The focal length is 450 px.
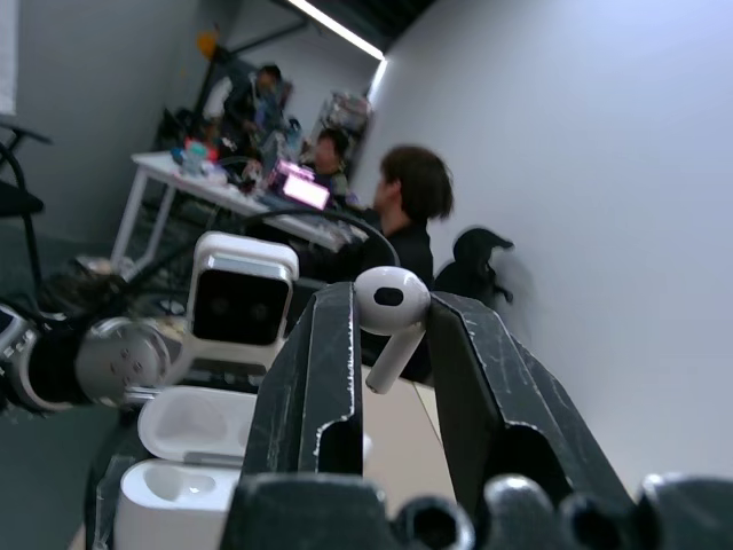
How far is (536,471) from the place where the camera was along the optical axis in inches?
2.38

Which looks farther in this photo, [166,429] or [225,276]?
[225,276]

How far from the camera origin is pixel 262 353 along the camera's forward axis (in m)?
0.21

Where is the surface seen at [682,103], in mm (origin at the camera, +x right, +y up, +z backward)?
(689, 367, -964)

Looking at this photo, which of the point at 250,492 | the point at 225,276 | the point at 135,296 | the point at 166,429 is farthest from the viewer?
the point at 135,296

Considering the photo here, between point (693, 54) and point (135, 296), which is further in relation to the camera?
point (693, 54)

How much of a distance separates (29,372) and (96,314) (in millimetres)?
65

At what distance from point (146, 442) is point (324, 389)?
9.0 centimetres

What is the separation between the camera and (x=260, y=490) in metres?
0.05

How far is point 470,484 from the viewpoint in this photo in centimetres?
6.7

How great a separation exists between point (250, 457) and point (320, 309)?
0.03m

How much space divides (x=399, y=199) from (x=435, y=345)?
1.27 metres

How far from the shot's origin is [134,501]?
0.11 m

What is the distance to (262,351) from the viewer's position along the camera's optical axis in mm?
212

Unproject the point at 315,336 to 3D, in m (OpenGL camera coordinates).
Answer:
(-0.007, -0.010, -0.072)

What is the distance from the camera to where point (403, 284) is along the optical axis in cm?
10.2

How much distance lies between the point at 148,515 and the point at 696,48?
1.30 metres

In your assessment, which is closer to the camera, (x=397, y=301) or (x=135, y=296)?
(x=397, y=301)

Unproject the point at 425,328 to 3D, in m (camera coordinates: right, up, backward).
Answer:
(0.015, -0.012, -0.105)

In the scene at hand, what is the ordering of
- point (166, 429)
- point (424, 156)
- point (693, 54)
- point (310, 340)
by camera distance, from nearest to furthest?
point (310, 340)
point (166, 429)
point (693, 54)
point (424, 156)

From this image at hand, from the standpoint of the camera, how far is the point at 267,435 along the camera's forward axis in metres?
0.06

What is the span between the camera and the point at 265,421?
6.1 cm
